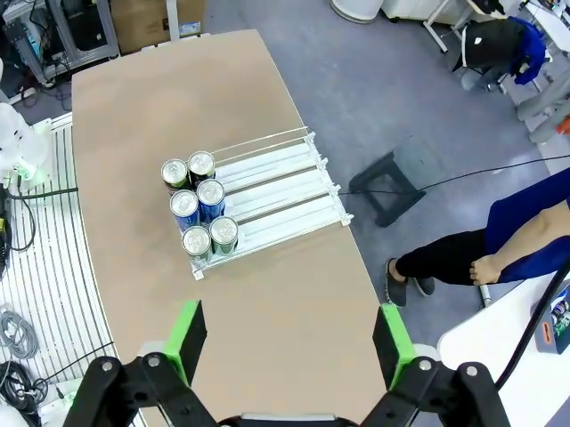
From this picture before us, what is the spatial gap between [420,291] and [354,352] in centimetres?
120.0

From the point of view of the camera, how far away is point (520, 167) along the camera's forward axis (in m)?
2.19

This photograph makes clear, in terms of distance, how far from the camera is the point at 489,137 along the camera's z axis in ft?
7.16

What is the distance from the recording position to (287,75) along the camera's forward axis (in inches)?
75.93

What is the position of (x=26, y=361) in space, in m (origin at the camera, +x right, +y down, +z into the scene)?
(-0.724, 0.395, 0.625)

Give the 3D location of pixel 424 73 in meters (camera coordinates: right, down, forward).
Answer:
(1.128, -1.187, 2.211)

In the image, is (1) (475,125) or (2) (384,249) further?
(1) (475,125)

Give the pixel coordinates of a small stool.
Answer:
(392, 182)

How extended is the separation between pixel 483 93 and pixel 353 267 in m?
2.60

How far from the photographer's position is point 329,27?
2.13 m

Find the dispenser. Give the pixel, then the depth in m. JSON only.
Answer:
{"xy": [277, 190], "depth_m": 0.747}

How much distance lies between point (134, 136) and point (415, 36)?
2626 mm

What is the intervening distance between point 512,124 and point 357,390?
2.86m

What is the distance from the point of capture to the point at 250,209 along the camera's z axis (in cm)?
72.2

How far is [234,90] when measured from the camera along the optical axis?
812 millimetres

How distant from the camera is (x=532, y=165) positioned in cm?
224.0

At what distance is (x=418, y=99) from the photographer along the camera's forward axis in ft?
6.93

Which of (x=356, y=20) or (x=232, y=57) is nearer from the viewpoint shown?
(x=232, y=57)

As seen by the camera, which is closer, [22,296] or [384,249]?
[22,296]
